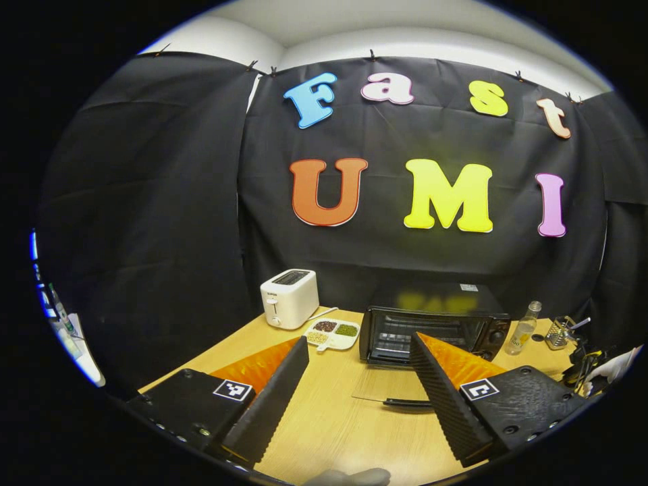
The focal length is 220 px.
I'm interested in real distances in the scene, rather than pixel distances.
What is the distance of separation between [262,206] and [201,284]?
410mm

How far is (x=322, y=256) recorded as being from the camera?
2.581ft

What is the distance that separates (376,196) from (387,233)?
0.523ft

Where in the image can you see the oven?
(435, 323)

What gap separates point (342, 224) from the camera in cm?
76.7

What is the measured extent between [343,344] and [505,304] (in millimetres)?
640

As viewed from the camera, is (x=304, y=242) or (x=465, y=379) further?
(x=304, y=242)

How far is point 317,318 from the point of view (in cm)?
64.7

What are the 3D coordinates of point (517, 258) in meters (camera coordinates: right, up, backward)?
(0.690, -0.063, -0.545)

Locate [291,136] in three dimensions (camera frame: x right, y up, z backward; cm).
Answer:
(-15.3, 50.0, -79.9)

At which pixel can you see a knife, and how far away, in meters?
(408, 403), 0.273 meters

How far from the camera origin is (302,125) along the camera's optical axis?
0.803 meters

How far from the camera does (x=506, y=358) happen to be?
0.324m

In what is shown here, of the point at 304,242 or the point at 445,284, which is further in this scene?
the point at 304,242

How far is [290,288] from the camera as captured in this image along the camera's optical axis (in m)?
0.563

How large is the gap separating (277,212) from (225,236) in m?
0.230

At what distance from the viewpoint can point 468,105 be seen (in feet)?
1.865

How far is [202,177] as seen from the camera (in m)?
0.670

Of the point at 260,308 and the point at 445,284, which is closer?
the point at 445,284
